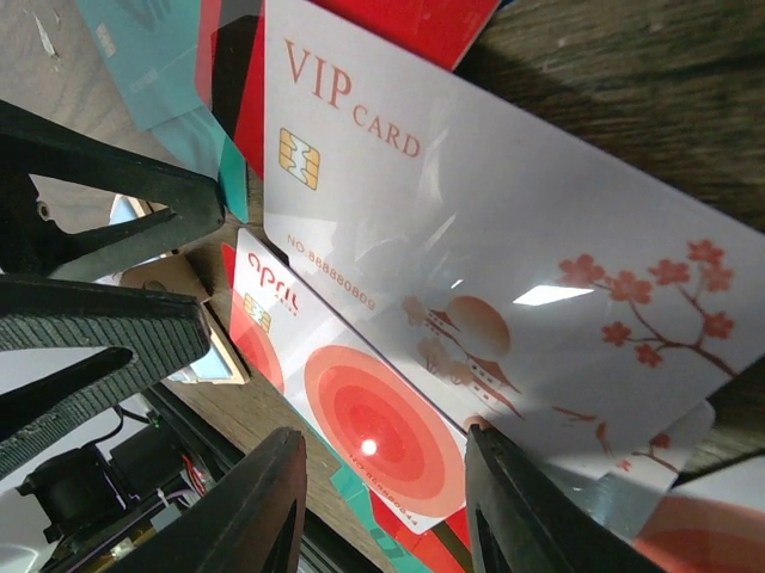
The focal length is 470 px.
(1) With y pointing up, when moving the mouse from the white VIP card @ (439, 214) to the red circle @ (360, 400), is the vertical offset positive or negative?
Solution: negative
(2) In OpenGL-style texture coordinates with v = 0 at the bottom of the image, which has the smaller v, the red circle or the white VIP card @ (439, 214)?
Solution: the red circle
